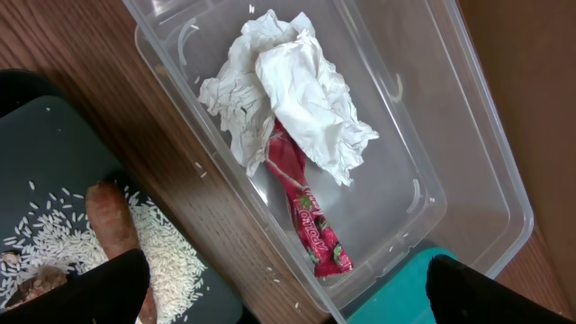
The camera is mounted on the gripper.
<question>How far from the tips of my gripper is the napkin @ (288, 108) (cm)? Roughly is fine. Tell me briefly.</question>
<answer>Looks like 15 centimeters.</answer>
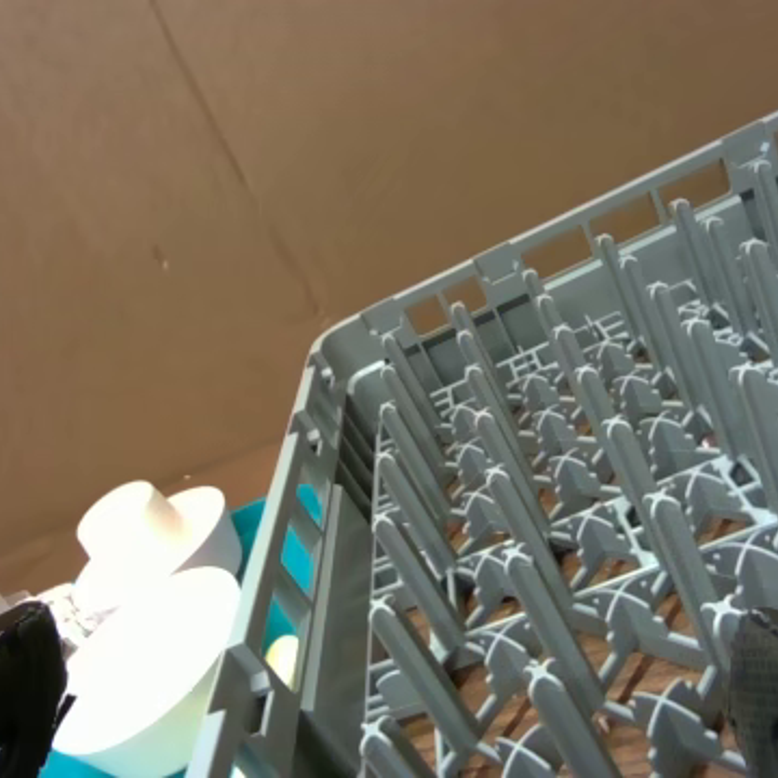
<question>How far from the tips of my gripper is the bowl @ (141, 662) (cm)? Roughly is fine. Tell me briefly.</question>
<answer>Looks like 33 centimeters.</answer>
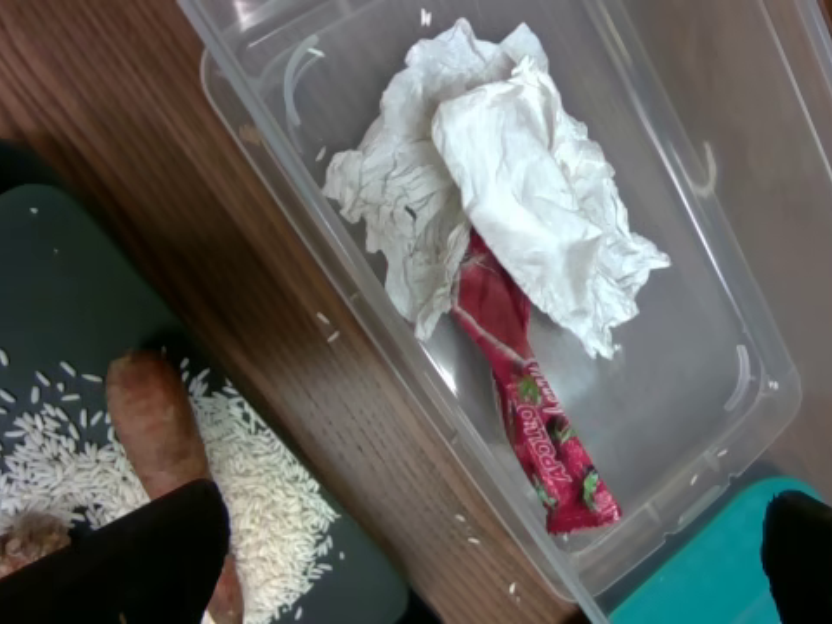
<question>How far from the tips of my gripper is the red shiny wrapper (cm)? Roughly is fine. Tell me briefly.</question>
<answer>Looks like 13 centimeters.</answer>
